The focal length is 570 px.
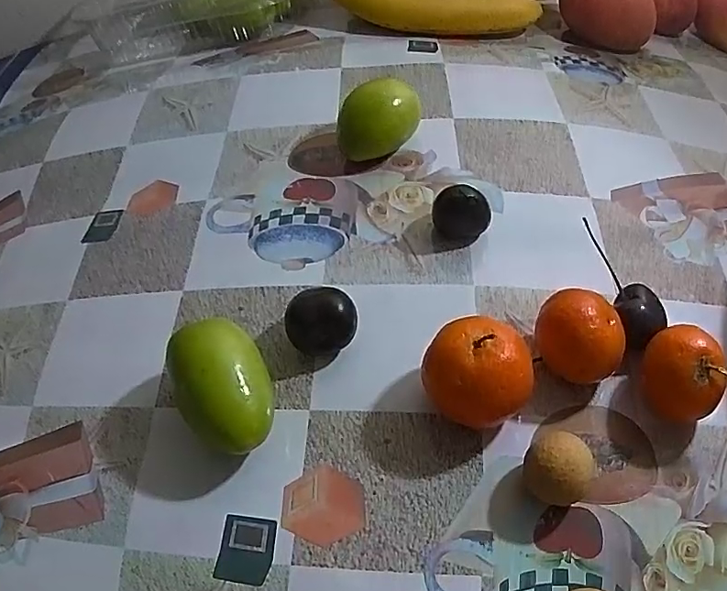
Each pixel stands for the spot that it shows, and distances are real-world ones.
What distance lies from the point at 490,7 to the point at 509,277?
0.779 feet

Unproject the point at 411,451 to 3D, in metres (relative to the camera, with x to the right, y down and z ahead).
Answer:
(0.018, 0.057, 0.204)

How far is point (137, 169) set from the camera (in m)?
0.324

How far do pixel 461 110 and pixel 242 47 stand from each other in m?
0.188

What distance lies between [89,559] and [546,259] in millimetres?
238

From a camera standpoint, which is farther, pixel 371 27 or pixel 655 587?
pixel 371 27

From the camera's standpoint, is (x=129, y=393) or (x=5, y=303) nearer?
(x=129, y=393)

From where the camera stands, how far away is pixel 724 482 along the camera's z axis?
186 millimetres

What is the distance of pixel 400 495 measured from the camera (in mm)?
193

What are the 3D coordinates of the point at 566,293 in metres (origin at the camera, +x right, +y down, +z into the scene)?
(0.078, -0.004, 0.209)

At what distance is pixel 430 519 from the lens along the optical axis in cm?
18.6

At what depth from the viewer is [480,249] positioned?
26.1 cm

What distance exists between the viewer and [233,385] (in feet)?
0.628

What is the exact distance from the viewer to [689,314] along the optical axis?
9.22 inches

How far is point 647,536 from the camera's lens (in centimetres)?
17.7

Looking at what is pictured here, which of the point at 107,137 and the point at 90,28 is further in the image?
the point at 90,28

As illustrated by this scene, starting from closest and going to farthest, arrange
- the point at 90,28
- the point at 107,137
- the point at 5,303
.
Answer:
1. the point at 5,303
2. the point at 107,137
3. the point at 90,28

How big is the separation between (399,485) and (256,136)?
22.5 centimetres

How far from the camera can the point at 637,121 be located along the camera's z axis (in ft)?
1.045

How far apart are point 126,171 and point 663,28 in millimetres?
439

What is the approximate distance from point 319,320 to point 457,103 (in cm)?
18.6

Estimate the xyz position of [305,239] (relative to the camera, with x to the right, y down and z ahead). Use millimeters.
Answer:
(-27, -28, 273)

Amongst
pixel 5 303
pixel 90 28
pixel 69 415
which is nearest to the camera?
pixel 69 415
